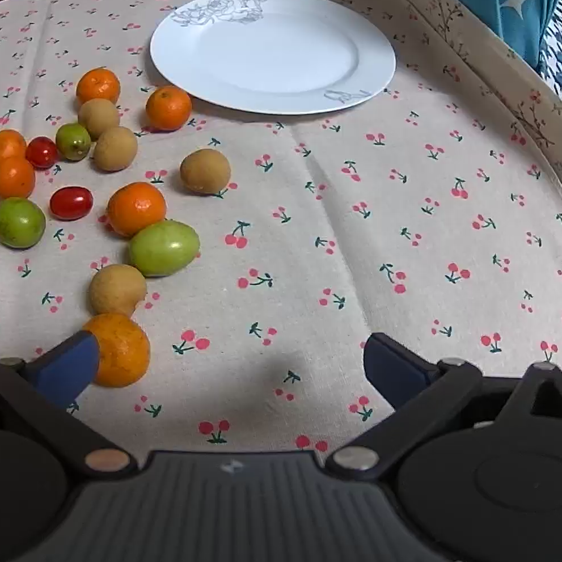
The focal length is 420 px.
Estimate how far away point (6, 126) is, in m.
0.292
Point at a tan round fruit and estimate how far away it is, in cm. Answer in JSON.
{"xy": [203, 171], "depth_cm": 23.5}
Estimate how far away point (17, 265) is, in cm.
22.5
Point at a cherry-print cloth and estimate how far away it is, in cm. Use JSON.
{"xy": [452, 215], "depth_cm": 23.7}
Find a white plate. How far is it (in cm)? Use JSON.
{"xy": [266, 51], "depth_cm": 32.8}
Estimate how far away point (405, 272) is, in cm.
21.5
